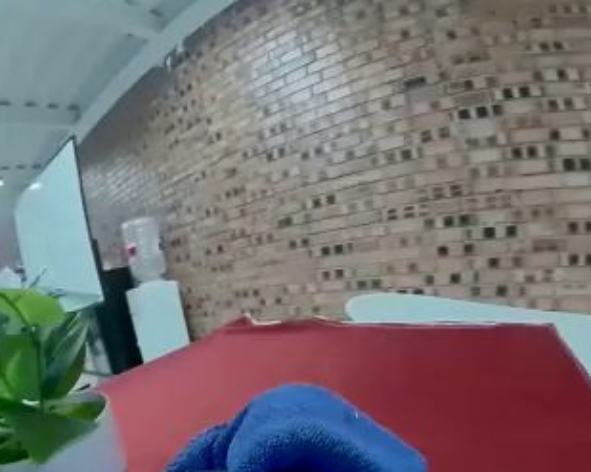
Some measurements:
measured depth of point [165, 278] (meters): 2.57
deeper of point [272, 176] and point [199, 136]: point [199, 136]
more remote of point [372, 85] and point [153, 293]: point [153, 293]
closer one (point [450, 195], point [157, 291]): point [450, 195]
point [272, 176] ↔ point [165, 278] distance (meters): 1.44
